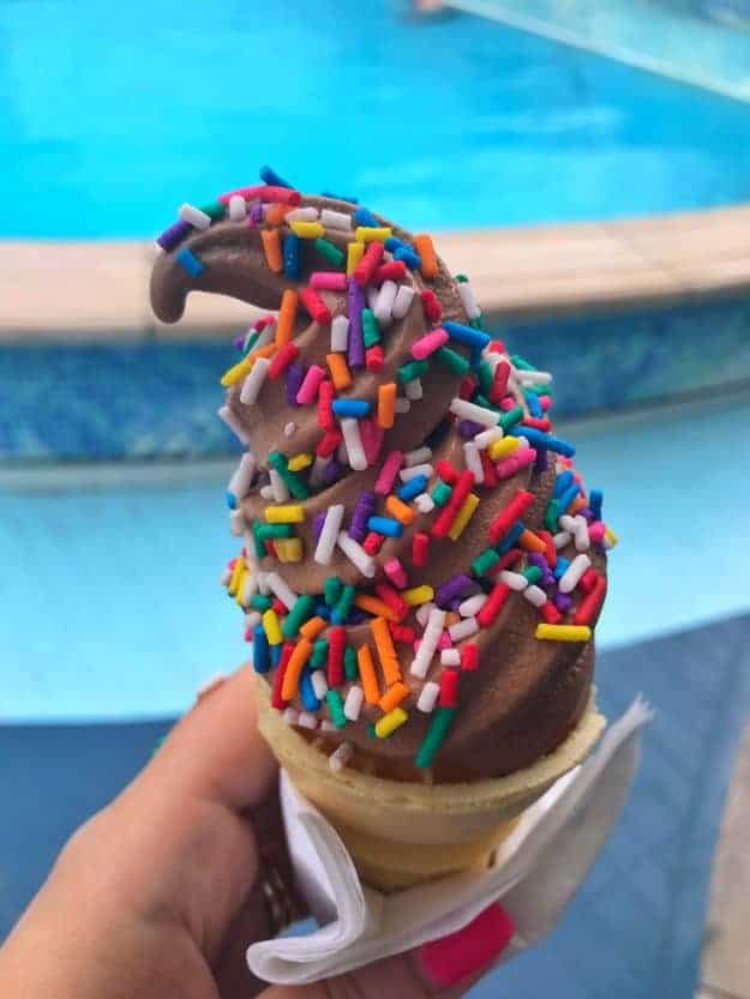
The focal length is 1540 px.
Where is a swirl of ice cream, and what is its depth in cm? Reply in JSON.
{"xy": [391, 497], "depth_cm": 23.4}
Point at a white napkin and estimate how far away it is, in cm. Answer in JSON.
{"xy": [463, 896], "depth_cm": 26.9}
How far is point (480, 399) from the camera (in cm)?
24.5
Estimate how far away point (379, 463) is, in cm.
23.6
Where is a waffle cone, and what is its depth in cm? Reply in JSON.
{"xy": [418, 810], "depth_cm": 24.4}
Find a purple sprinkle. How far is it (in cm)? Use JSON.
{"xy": [355, 324], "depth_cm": 23.1}
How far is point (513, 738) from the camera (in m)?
0.240
